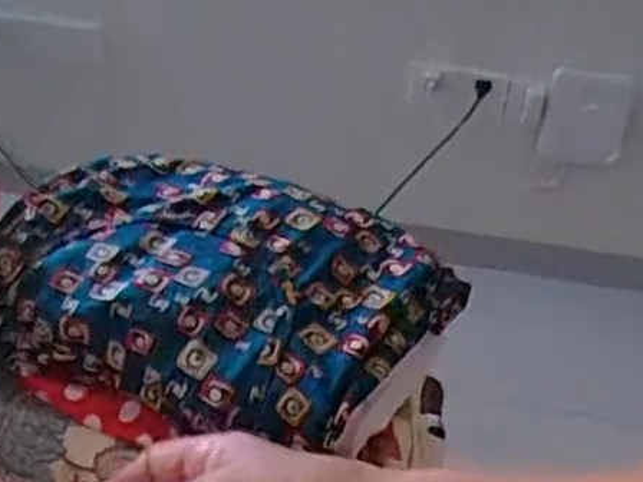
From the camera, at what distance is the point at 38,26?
61.08 inches

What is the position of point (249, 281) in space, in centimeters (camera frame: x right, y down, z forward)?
(-4.0, 2.3, 47.7)

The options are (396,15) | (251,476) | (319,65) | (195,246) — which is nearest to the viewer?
(251,476)

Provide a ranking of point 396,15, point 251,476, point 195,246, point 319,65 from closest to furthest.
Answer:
point 251,476, point 195,246, point 396,15, point 319,65

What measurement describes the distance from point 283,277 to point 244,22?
1.012 meters

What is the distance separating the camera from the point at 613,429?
1.528 meters

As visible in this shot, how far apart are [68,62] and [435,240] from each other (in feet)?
2.526

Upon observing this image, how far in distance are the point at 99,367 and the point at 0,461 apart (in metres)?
0.077

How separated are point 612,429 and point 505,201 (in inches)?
18.05

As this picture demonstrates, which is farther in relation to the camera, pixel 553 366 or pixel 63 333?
pixel 553 366

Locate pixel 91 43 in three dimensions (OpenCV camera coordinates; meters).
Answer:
(-0.426, -0.365, 1.600)

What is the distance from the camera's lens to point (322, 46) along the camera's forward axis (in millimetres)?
1394

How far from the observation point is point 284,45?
1413 mm

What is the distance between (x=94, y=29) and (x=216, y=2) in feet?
1.001

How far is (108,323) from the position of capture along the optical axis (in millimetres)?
464

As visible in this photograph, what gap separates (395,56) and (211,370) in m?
0.957

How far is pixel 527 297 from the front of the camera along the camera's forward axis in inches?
61.53

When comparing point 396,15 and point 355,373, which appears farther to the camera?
point 396,15

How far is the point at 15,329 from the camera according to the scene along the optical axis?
495mm

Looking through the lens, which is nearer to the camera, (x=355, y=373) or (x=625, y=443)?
(x=355, y=373)

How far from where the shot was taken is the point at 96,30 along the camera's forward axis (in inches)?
62.21

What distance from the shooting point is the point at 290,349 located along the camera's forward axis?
449mm

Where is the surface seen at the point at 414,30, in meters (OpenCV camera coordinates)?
(0.132, -0.300, 1.223)
